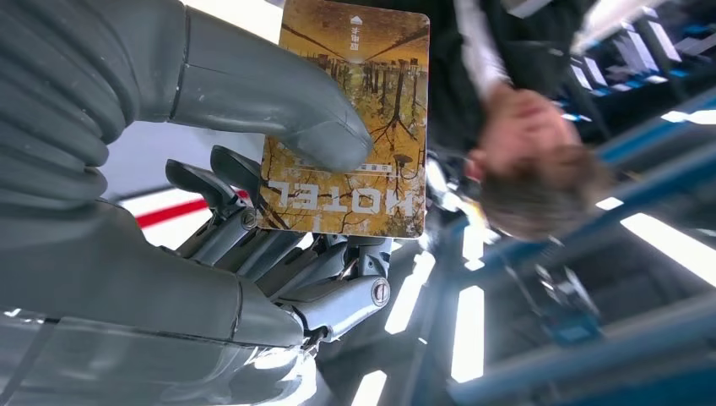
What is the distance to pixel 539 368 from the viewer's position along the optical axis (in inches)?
83.81

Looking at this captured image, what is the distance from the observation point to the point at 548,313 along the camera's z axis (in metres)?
2.03

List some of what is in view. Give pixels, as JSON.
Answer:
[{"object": "room key", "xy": [355, 109]}]

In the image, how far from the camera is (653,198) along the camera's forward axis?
3296 mm

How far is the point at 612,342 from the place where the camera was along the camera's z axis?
2.00 m

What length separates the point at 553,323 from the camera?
200.3 cm

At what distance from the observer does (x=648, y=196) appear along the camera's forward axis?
330.1 cm

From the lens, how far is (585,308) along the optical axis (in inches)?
75.79
